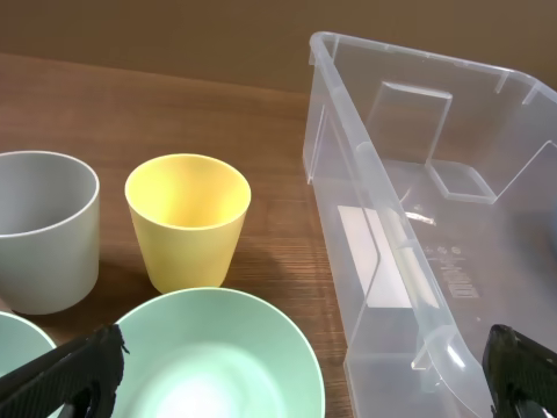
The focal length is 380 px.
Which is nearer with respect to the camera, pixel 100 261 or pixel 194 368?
pixel 194 368

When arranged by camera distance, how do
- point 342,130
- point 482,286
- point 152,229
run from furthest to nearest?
point 482,286
point 342,130
point 152,229

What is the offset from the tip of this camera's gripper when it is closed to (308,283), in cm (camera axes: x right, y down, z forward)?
(1.8, 2.7, 21.3)

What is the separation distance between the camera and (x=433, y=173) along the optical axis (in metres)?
0.470

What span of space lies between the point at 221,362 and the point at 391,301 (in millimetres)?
122

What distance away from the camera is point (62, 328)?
9.80 inches

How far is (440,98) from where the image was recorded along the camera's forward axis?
0.429m

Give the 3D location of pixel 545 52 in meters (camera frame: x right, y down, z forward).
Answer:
(0.440, -0.257, 0.584)

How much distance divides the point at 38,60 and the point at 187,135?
262mm

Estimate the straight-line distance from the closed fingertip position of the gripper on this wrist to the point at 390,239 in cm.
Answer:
8.6

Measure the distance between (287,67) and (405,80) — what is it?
0.706 feet

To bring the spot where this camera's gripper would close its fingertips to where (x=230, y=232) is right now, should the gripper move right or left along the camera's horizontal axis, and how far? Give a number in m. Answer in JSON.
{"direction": "left", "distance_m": 0.035}

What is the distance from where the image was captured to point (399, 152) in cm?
47.5

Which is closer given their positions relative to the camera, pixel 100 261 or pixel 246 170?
pixel 100 261

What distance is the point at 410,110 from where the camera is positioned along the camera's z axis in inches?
17.32

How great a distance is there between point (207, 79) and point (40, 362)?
555 millimetres

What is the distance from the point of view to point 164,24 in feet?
1.729

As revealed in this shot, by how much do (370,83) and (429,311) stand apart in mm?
339

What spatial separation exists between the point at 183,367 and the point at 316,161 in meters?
0.230

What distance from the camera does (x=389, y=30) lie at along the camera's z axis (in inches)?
21.57

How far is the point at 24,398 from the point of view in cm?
6.7

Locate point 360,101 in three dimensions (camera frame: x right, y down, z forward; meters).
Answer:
(0.095, -0.125, 0.432)

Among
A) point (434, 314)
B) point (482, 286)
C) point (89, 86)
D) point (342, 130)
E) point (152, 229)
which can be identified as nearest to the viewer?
point (434, 314)

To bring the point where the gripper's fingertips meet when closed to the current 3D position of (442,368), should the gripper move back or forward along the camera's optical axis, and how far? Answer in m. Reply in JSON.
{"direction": "forward", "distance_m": 0.026}

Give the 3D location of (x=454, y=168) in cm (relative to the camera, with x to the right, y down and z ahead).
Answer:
(23.4, -5.3, 48.5)

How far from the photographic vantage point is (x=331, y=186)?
12.77 inches
